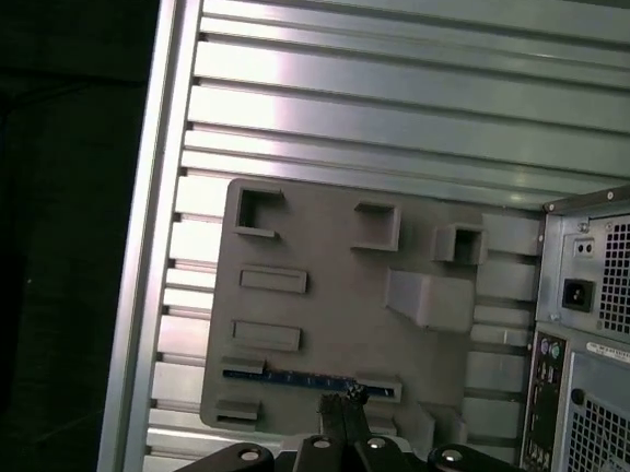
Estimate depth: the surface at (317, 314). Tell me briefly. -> Around 36.0 centimeters.
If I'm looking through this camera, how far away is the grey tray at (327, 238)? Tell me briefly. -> 36.3 centimeters or so.
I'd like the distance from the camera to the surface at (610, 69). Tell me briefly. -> About 38.4 centimeters.
